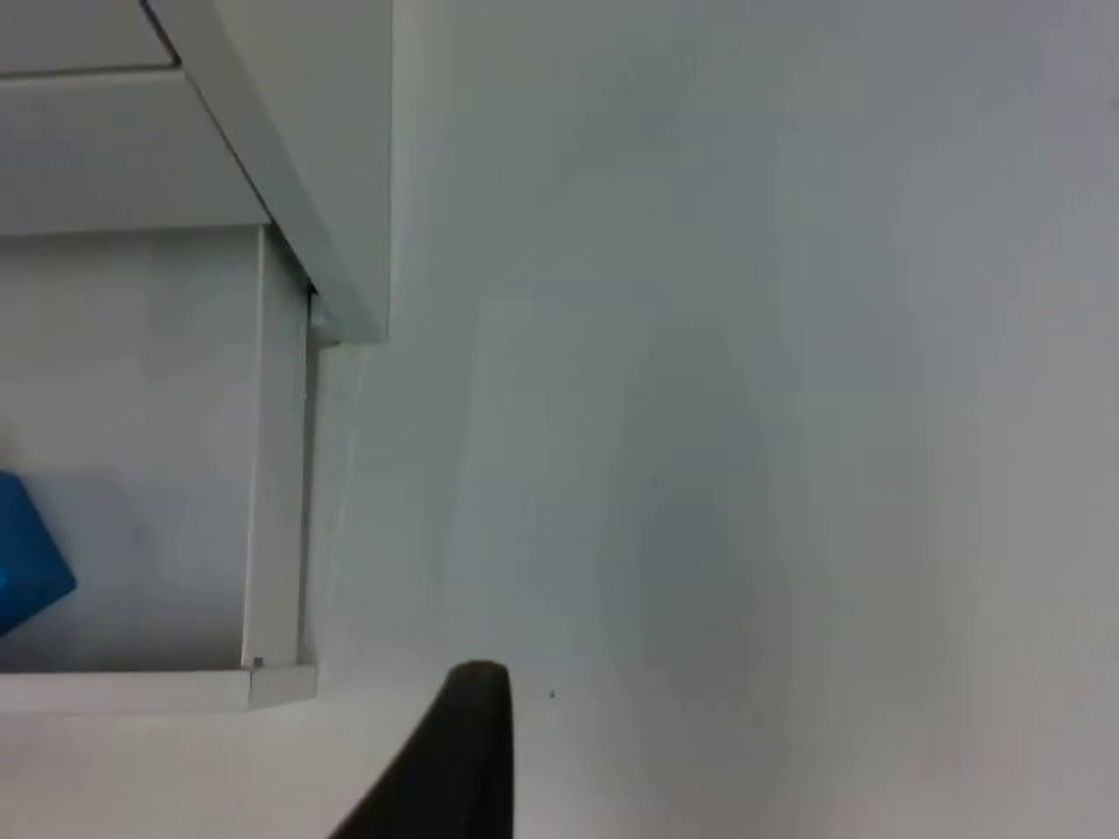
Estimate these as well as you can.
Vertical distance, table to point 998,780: 0.0 cm
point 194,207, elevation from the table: 10.8 cm
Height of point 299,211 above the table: 10.4 cm
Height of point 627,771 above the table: 0.0 cm
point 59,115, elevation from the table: 15.6 cm
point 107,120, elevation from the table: 15.3 cm
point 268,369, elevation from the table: 4.5 cm
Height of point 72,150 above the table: 14.0 cm
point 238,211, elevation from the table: 10.4 cm
